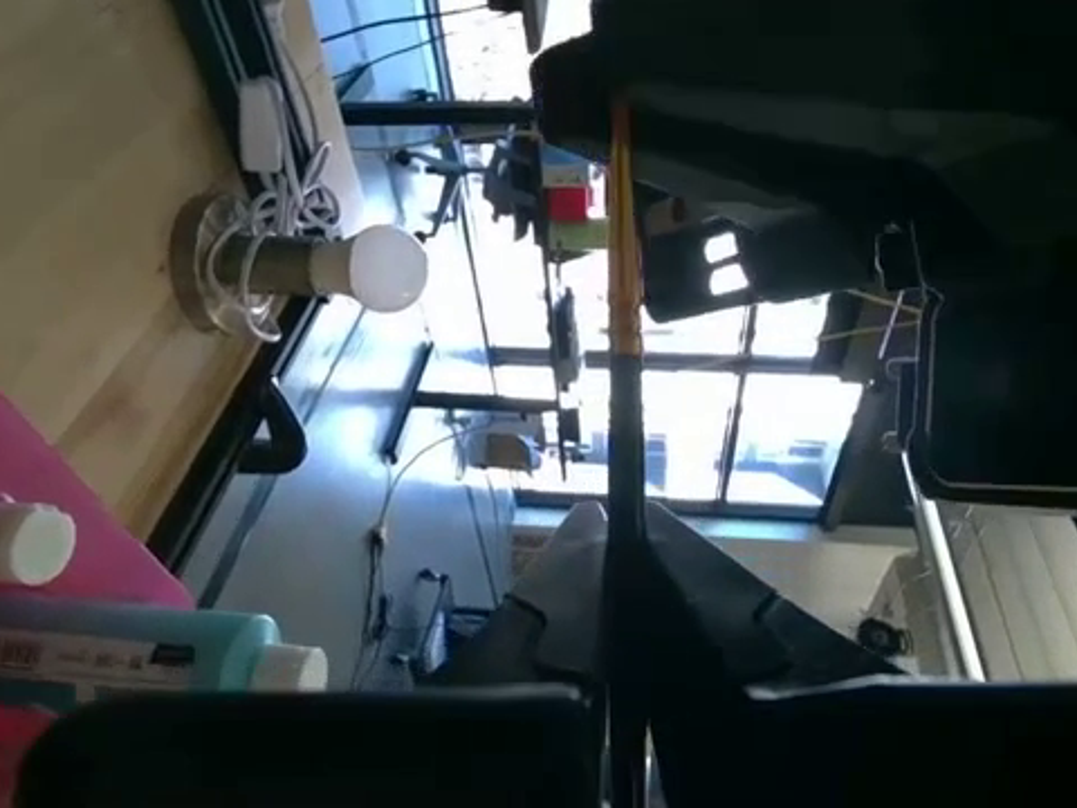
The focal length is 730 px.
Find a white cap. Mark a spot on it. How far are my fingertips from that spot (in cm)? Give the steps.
Where the fingertips would meet: pixel (627, 526), depth ≈ 10.9 cm
White cap: pixel (16, 535), depth ≈ 23.5 cm
Ahead = object depth − fingertip depth = 23.5 − 10.9 = 12.6 cm
Right of the fingertips ≈ -18.7 cm
Down from the fingertips ≈ 2.5 cm
Distance = √(ahead² + right² + down²) = √(12.6² + (-18.7)² + 2.5²) = 22.7 cm
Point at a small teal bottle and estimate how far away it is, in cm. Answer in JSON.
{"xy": [45, 652], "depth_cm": 30.3}
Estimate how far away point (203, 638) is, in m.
0.302
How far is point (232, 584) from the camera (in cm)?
204.6
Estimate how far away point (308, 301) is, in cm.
59.7
